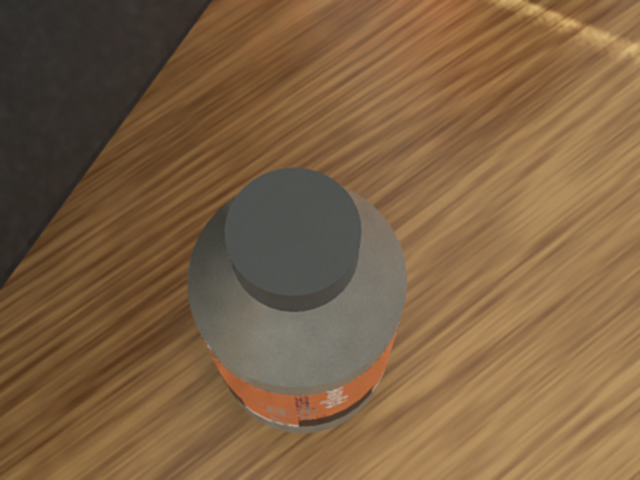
Prompt: Is the spot at <99, 146> further back in the scene than the bottle at <298, 298>? (yes/no)
Response: Yes.

Prompt: Is the spot at <117, 54> further back in the scene than the spot at <268, 383>? (yes/no)
Response: Yes.

Prompt: Is the spot at <274, 387> further back in the scene than the spot at <357, 119>? (yes/no)
Response: No.

Prompt: Tell me the distance from the viewpoint to the spot at <245, 239>. Use a full sentence.
Response: The spot at <245, 239> lies at roughly 20.0 centimetres from the camera.

Prompt: At what distance from the camera does the spot at <254, 294> appear? Use a full sentence.
Response: The distance from the camera to the spot at <254, 294> comes out to 20.5 centimetres.

Prompt: distance between the spot at <268, 383> and the bottle at <298, 298>? Use a full sentence.
Response: The estimated distance from the bottle at <298, 298> to the spot at <268, 383> is 3.6 centimetres.

